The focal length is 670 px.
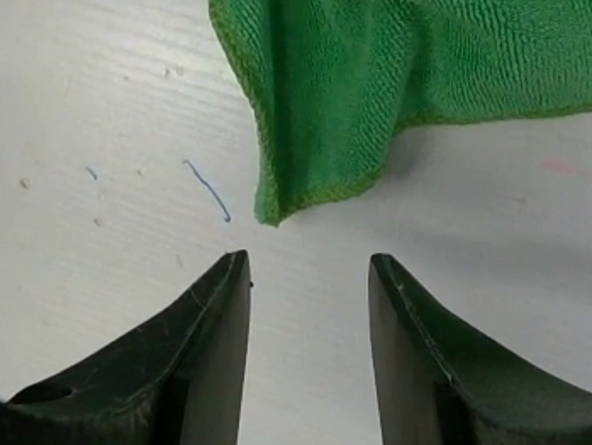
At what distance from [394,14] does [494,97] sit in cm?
3.2

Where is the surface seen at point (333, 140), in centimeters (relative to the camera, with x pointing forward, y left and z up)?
(17.9, -1.0, 2.2)

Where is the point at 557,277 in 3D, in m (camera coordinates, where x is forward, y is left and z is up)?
(0.183, -0.072, -0.015)

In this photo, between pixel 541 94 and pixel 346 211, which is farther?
pixel 346 211

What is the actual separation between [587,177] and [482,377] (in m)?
0.109

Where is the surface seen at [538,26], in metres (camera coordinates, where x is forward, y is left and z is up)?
(0.138, -0.052, 0.042)

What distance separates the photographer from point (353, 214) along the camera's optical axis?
198 mm

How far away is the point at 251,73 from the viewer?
170mm

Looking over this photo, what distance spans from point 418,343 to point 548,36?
82 mm

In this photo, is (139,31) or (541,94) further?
(139,31)

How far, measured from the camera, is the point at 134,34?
0.202 meters

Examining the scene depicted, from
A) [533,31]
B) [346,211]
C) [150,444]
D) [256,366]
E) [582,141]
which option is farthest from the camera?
[256,366]

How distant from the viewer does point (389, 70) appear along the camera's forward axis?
15.8cm

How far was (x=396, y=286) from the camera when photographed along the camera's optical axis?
0.388 feet

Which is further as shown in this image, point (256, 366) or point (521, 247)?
point (256, 366)

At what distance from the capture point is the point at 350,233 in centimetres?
20.1

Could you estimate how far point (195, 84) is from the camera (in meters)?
0.201

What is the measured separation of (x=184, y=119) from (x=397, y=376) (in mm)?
130

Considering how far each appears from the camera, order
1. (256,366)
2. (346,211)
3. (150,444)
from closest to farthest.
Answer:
1. (150,444)
2. (346,211)
3. (256,366)

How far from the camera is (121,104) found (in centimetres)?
21.3

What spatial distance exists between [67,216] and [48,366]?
0.229 ft

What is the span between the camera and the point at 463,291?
0.194m

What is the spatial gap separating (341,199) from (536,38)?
0.070m
